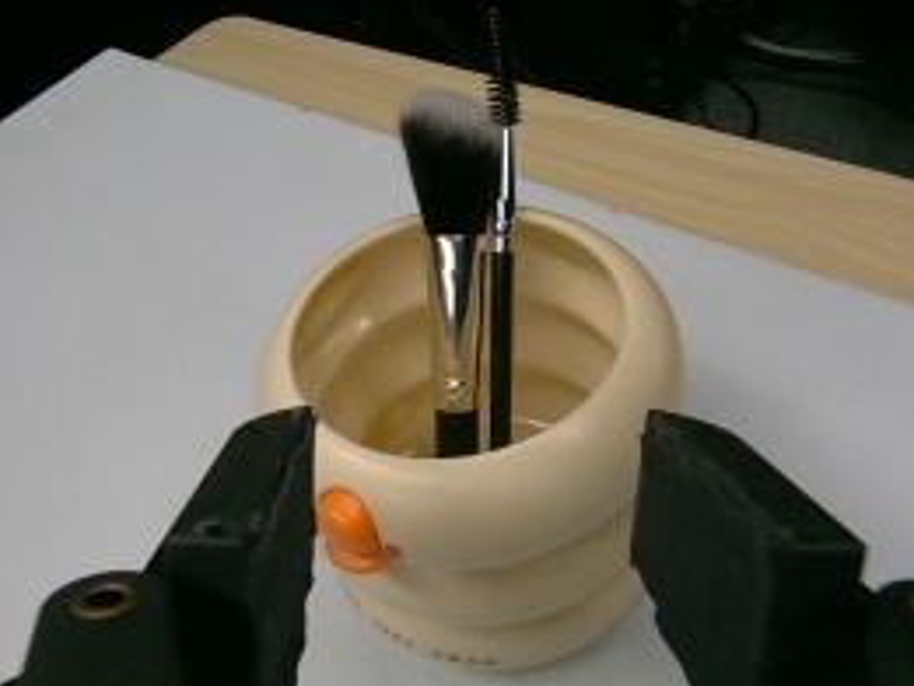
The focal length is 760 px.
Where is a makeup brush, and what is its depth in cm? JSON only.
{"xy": [449, 138], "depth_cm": 18.1}
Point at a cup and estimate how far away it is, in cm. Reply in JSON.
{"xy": [478, 540], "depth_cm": 15.8}
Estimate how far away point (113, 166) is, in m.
0.44
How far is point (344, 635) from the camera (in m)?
0.24
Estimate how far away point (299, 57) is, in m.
0.52
